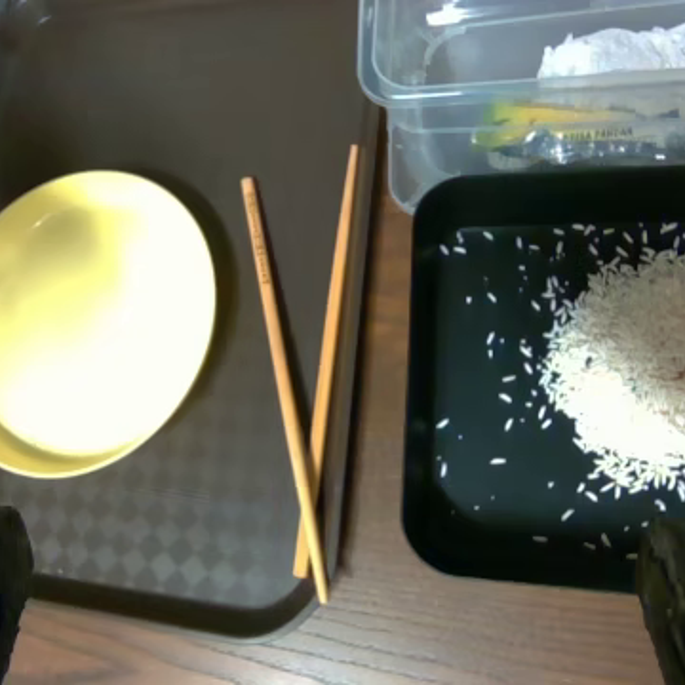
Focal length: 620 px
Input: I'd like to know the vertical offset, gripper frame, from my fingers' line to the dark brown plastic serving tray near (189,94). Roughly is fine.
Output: Up by 5 cm.
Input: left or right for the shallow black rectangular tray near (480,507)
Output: Right.
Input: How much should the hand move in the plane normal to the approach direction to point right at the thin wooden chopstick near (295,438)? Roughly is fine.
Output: Left by 2 cm, down by 11 cm.
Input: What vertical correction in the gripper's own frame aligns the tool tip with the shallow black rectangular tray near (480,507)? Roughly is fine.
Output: Down by 13 cm.
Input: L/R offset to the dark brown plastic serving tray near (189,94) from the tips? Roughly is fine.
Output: Left by 9 cm.
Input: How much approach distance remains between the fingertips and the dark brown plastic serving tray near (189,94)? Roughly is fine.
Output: ~36 cm.
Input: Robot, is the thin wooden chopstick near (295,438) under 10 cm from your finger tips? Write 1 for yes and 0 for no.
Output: 0
